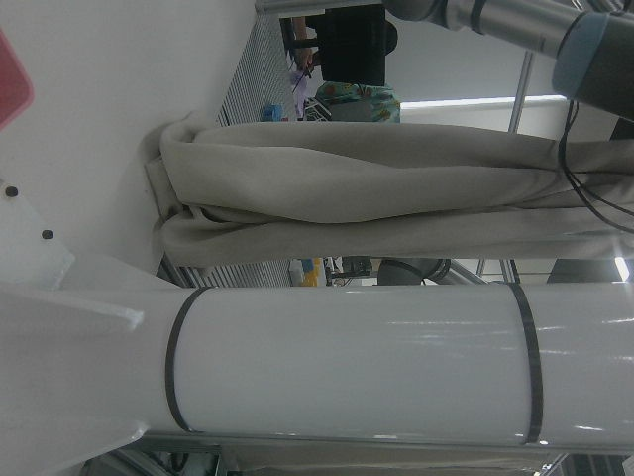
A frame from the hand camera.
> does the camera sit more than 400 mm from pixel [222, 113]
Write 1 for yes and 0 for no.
1
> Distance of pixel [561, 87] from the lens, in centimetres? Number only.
65.7
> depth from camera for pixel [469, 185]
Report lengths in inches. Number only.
27.5
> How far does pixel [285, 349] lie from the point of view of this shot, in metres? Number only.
0.339
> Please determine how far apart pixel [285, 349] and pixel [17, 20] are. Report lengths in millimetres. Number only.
416
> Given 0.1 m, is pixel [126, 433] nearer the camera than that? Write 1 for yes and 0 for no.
0
